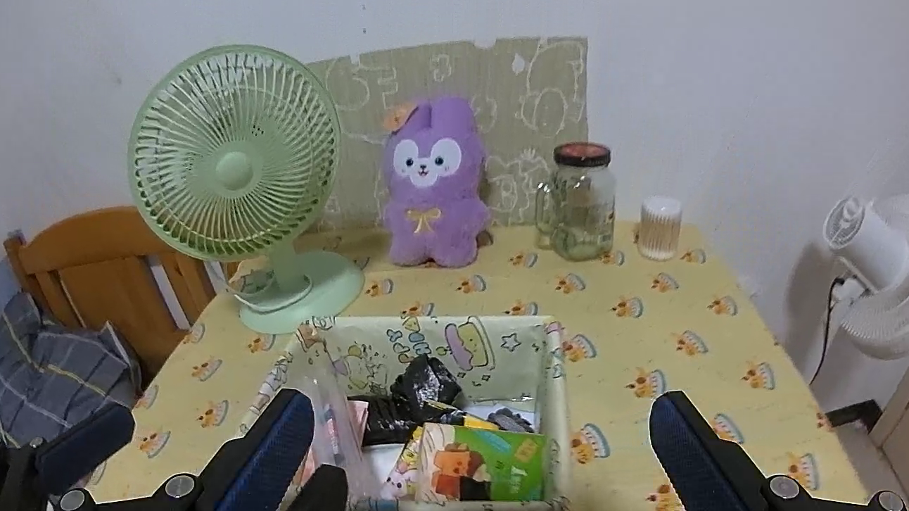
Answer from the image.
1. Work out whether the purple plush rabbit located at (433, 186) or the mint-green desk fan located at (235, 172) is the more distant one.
the purple plush rabbit
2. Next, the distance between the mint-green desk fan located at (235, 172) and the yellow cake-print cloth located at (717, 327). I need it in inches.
19.5 inches
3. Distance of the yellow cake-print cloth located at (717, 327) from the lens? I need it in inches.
16.3 inches
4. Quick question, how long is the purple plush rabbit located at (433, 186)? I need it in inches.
8.7 inches
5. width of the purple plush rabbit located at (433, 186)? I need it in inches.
4.8 inches
